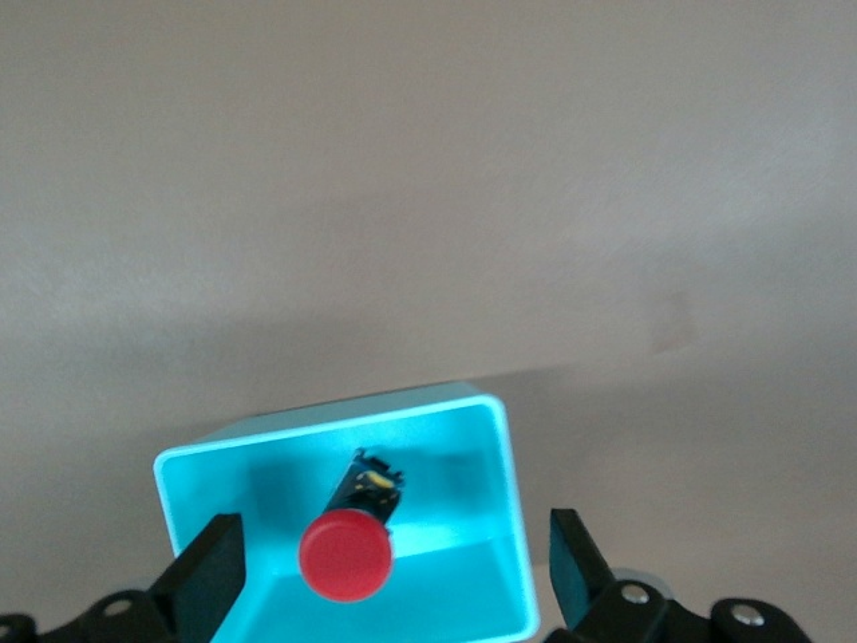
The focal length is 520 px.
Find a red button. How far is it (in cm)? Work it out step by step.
Pixel: (346, 552)
Opposite edges: (345, 509), (345, 602)
Size in pixels = 602 − 509 = 93 px
Physical size ≈ 3.7 cm
Depth = focal length × physical size ÷ size in pixels = 520 × 3.7 ÷ 93 = 20.7 cm
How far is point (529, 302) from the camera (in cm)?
27.0
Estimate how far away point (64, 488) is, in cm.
27.5
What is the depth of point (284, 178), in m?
0.26
